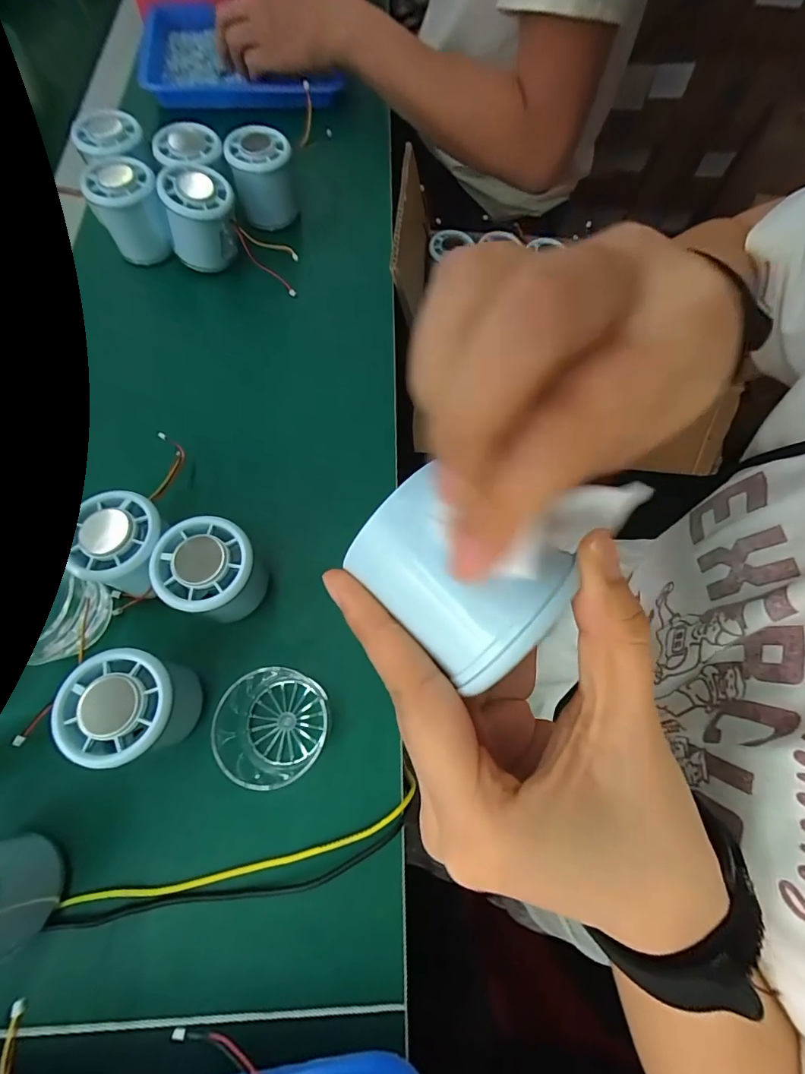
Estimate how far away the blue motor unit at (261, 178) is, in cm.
41.3
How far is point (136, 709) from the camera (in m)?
0.225
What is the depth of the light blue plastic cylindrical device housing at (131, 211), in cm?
38.9
